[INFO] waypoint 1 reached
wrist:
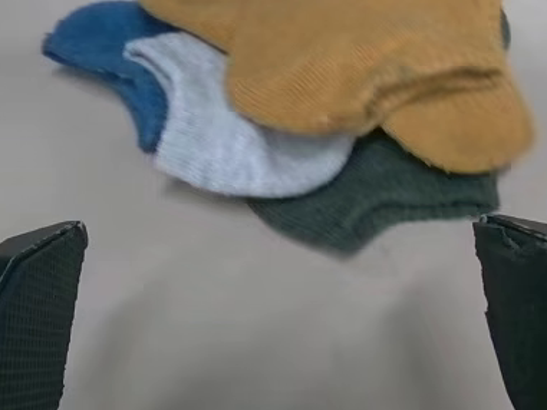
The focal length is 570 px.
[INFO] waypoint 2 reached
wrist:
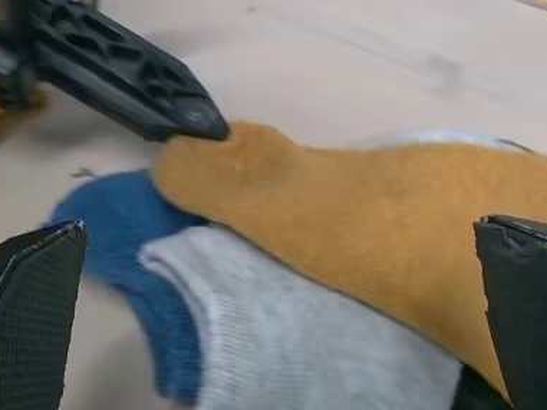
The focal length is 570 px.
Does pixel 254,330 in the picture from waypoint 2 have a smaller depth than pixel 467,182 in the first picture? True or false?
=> true
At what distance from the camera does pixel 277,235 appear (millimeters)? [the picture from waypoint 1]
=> 178 millimetres
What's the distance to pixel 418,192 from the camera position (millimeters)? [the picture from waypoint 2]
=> 179 millimetres
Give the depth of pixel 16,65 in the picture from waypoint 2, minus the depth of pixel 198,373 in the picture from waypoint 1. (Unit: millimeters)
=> 39 millimetres
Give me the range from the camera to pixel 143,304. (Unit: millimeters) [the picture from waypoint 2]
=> 157 millimetres
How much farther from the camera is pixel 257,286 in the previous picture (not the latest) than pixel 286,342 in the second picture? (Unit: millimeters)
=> 27 millimetres
